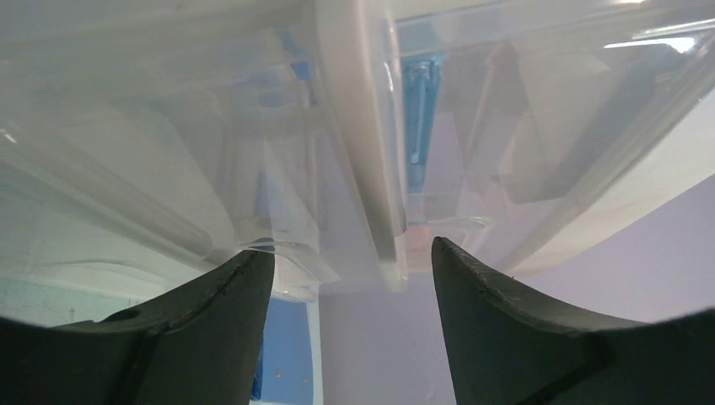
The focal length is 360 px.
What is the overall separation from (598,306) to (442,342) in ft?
0.870

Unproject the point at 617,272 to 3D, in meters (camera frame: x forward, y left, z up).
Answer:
(0.611, -0.440, -0.116)

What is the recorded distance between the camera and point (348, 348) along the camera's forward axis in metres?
0.621

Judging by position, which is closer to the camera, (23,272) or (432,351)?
(23,272)

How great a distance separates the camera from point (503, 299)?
0.274 feet

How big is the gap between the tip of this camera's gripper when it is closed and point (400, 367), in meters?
0.526

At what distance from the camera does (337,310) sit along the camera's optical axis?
642 millimetres

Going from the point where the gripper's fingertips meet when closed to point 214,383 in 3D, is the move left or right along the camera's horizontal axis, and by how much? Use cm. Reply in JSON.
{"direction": "left", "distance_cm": 3.2}

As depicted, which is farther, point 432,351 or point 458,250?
point 432,351

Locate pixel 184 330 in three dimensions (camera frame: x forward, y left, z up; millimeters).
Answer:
(70, 34, -25)

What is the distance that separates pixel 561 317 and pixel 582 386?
0.016 meters

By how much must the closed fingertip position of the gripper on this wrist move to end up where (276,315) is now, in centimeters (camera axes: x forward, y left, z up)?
(20.8, 8.1, -9.2)

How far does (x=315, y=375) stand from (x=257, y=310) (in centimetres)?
47.9

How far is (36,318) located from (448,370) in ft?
1.901

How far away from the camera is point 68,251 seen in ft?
0.470

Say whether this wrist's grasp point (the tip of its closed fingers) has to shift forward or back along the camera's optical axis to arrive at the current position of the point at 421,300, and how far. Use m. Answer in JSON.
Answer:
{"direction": "forward", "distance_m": 0.485}

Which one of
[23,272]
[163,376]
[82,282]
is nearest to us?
[163,376]

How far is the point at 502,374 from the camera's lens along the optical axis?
78 mm

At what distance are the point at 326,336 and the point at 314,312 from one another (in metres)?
0.083

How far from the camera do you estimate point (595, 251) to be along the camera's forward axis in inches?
24.60

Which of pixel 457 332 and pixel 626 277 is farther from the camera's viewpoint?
pixel 626 277

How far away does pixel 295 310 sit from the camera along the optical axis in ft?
1.384

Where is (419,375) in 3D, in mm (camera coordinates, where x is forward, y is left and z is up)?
(597, -100, -283)

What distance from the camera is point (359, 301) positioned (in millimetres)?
643

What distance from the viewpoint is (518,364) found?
0.228 ft

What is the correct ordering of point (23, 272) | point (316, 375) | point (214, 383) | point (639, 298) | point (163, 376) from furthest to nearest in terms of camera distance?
1. point (639, 298)
2. point (316, 375)
3. point (23, 272)
4. point (214, 383)
5. point (163, 376)

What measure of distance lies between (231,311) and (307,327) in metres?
0.385
